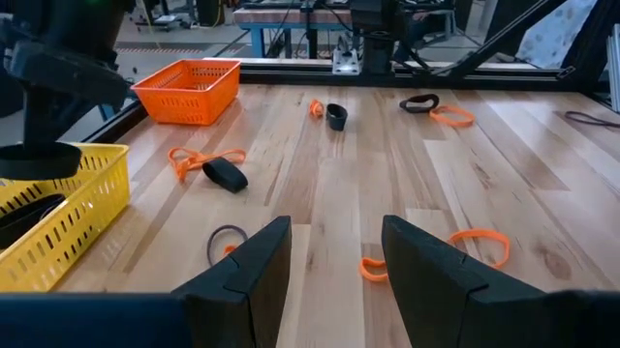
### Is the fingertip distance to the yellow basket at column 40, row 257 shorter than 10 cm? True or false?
false

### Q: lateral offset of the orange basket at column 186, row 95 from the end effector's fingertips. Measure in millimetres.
left by 182 mm

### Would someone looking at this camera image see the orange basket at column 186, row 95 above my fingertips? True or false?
true

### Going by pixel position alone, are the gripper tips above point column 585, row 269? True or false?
true

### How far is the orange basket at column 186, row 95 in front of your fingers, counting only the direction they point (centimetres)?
about 33.9 cm

